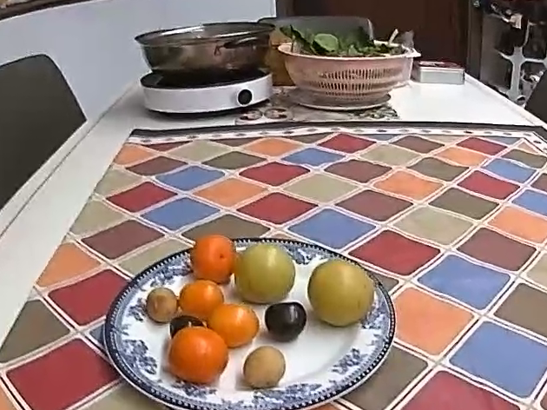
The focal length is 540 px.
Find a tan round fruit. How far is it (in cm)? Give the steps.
Position in the image: (338, 287)
Opposite edges: (310, 278), (369, 308)
Size in pixels = √((369 - 310)² + (308 - 278)²) = 66 px
Physical size ≈ 4.9 cm
Distance = focal length × physical size / size in pixels = 540 × 4.9 / 66 = 40.1 cm
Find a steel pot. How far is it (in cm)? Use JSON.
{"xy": [213, 49], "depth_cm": 84.7}
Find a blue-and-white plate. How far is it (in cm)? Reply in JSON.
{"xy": [328, 362], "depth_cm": 35.7}
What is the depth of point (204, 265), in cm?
43.8
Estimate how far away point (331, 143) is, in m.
0.753
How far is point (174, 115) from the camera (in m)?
0.944
